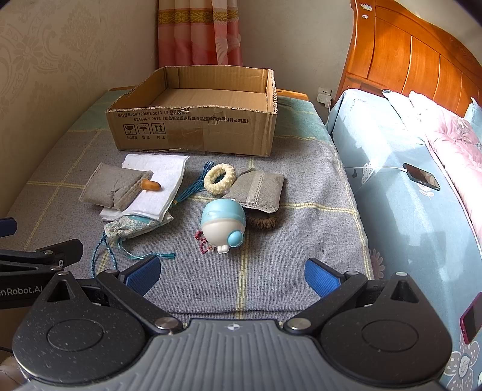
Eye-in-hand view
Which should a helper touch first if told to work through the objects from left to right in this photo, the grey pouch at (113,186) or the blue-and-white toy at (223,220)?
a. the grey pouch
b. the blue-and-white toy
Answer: a. the grey pouch
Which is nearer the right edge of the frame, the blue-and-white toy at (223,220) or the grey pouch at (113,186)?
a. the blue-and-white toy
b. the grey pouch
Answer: a. the blue-and-white toy
